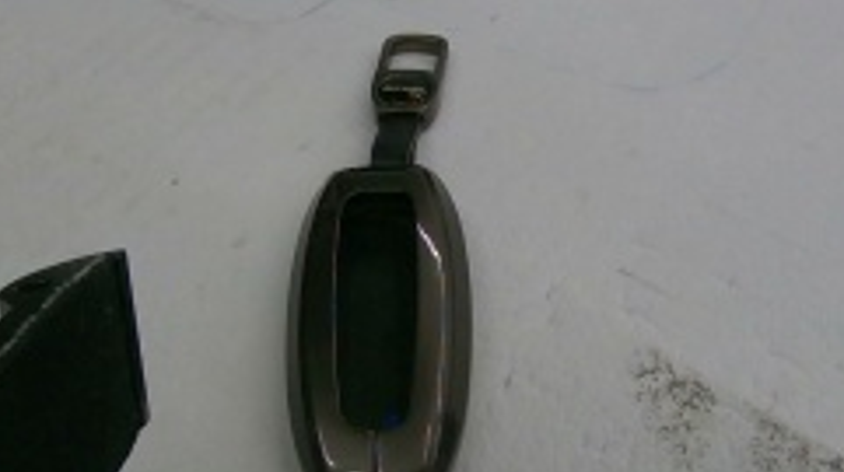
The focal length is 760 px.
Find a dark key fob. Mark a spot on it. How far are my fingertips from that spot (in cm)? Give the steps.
Where the fingertips would meet: pixel (479, 292), depth ≈ 11.2 cm
Dark key fob: pixel (379, 337), depth ≈ 17.0 cm
Ahead = object depth − fingertip depth = 17.0 − 11.2 = 5.8 cm
Right of the fingertips ≈ -1.8 cm
Down from the fingertips ≈ 1.4 cm
Distance = √(ahead² + right² + down²) = √(5.8² + (-1.8)² + 1.4²) = 6.2 cm
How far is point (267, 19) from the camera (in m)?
0.264
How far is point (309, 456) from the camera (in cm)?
15.2
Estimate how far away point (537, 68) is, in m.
0.242
